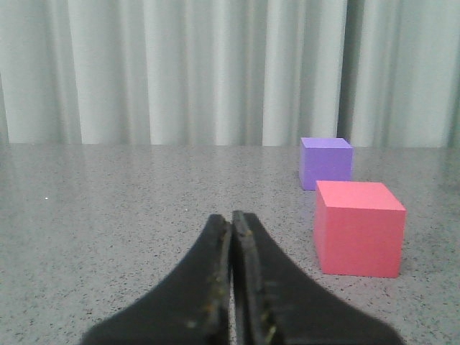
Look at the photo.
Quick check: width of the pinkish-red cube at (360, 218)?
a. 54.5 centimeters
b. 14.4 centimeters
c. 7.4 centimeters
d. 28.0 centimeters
c

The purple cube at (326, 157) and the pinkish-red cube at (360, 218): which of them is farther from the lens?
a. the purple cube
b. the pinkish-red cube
a

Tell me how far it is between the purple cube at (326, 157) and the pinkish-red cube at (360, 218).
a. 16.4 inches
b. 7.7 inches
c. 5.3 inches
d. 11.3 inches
b

